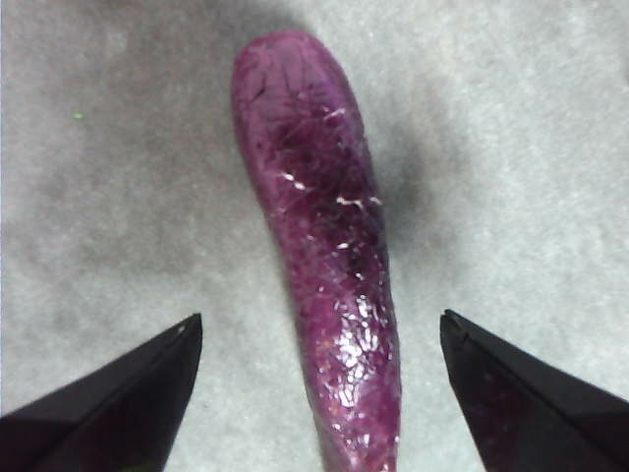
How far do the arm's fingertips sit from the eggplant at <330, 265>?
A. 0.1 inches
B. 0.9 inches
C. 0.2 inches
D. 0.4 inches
B

